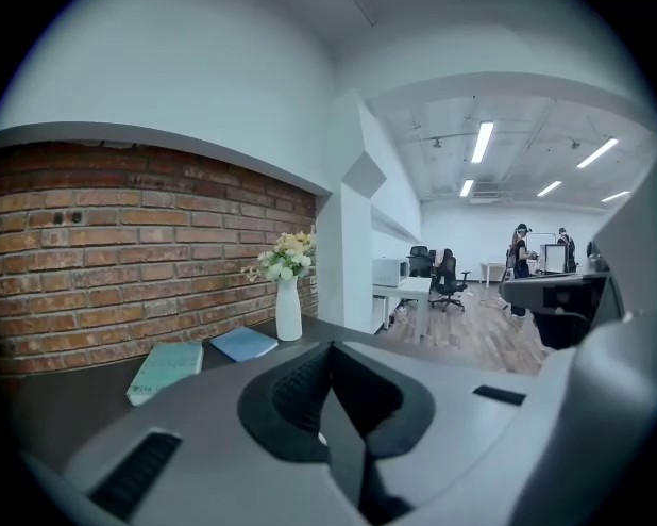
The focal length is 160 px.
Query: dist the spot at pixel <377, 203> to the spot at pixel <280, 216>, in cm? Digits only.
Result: 87
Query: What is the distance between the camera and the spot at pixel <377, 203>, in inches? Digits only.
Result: 49
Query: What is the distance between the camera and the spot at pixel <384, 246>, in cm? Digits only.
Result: 182
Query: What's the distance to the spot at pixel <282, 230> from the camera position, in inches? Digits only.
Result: 27
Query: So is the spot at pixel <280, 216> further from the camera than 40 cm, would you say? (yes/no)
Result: yes
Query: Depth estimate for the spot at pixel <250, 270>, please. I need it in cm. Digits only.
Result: 58
